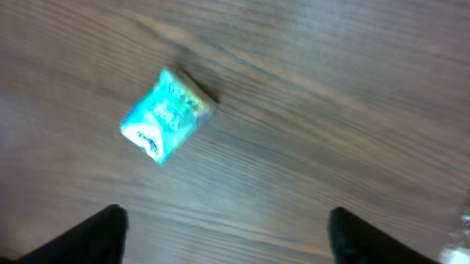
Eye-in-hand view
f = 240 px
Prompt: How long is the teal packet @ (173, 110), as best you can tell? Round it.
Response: 7 centimetres

